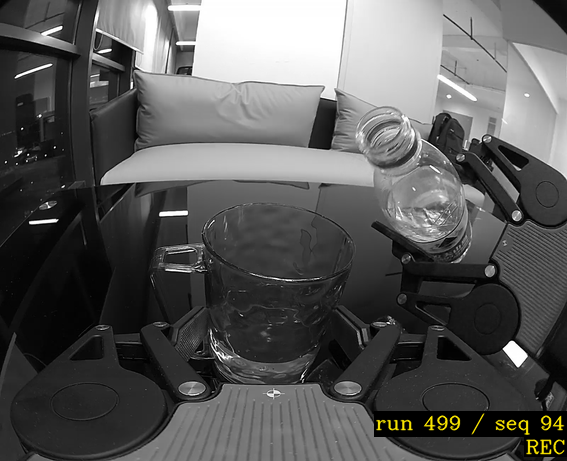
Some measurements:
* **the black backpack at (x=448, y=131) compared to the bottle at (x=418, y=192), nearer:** the bottle
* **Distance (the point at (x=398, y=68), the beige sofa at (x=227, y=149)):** 140.2 centimeters
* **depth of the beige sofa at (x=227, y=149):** 96.5 centimeters
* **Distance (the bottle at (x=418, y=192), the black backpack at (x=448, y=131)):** 162.3 centimeters
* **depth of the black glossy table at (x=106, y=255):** 25.4 centimeters
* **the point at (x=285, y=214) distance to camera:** 14.2 centimeters
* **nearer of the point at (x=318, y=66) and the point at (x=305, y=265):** the point at (x=305, y=265)
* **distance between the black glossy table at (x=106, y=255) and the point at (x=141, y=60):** 357.0 centimeters
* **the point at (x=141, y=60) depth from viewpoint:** 244.9 centimeters
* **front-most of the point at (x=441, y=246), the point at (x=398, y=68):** the point at (x=441, y=246)
